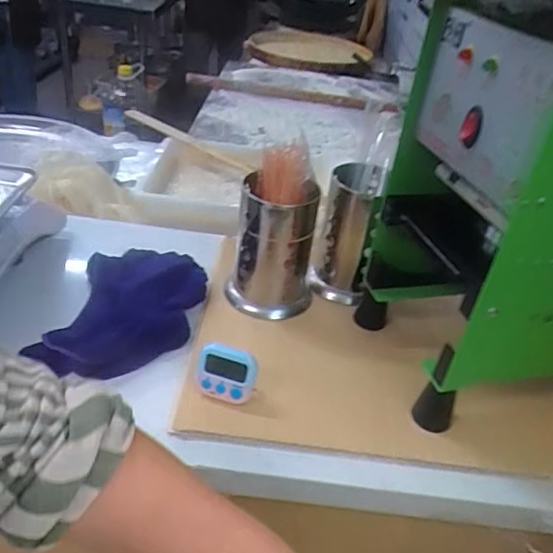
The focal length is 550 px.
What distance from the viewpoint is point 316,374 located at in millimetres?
652

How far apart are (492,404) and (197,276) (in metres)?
0.407

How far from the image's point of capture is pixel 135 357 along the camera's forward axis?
642 mm

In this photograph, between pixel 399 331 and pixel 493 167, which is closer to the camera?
pixel 493 167

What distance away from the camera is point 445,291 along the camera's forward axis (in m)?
0.721

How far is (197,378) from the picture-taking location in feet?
1.924

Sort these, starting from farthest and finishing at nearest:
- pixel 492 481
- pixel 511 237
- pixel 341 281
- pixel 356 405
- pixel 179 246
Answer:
1. pixel 179 246
2. pixel 341 281
3. pixel 356 405
4. pixel 492 481
5. pixel 511 237

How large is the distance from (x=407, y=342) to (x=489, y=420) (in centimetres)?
13.7

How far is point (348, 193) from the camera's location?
727mm

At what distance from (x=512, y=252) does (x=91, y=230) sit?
65.6 centimetres

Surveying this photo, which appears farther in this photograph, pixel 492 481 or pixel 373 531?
pixel 373 531

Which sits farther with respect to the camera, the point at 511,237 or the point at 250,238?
the point at 250,238

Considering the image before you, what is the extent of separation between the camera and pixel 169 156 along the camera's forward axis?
1266mm

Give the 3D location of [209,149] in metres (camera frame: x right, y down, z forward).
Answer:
(-0.150, -0.282, 1.217)

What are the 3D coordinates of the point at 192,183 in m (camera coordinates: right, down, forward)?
(-0.175, -0.194, 1.142)

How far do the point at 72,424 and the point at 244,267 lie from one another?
452mm

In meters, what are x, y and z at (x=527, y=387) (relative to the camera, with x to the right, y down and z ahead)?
(0.316, 0.140, 0.689)

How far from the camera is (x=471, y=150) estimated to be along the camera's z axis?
20.34 inches

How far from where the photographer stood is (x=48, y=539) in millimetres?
299

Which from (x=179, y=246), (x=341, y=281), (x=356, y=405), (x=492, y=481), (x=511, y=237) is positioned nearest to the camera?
(x=511, y=237)

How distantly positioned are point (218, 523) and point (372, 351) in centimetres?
43.6

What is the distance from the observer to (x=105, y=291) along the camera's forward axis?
0.701 metres

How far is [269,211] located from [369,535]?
0.398 metres
